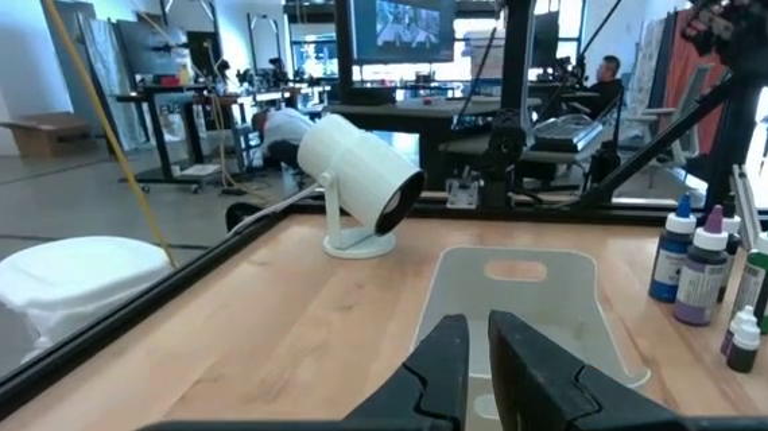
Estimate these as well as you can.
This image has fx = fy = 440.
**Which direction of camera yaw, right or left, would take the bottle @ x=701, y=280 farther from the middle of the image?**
left

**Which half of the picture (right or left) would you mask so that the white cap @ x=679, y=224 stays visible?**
left

